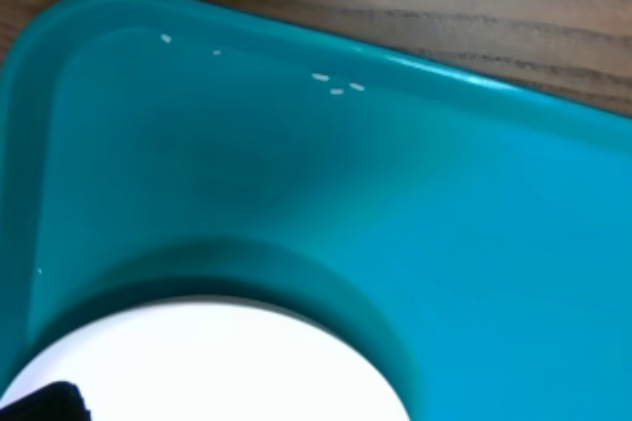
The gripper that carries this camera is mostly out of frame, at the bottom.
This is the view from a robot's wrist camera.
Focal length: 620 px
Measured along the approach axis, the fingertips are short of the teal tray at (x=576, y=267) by 16.4 cm.
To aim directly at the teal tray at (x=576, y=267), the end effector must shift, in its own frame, down.
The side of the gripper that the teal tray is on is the right.
